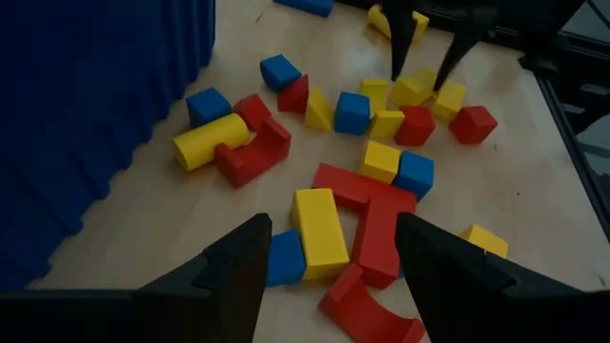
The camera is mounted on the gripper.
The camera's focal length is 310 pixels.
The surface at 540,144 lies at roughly 37.1 centimeters from the camera.
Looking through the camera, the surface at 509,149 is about 35.6 centimeters away.
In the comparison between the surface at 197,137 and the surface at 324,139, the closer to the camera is the surface at 197,137.
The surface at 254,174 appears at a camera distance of 26.7 centimeters.
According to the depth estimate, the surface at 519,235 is 28.5 centimeters from the camera.
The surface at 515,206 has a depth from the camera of 30.5 centimeters.
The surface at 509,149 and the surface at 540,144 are 5.2 centimeters apart.
